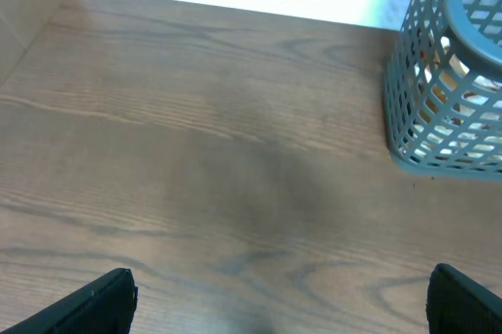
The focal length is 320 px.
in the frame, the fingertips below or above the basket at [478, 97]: Below.
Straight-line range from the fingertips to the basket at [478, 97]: 38.3 centimeters.
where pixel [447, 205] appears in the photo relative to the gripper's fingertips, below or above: Above.
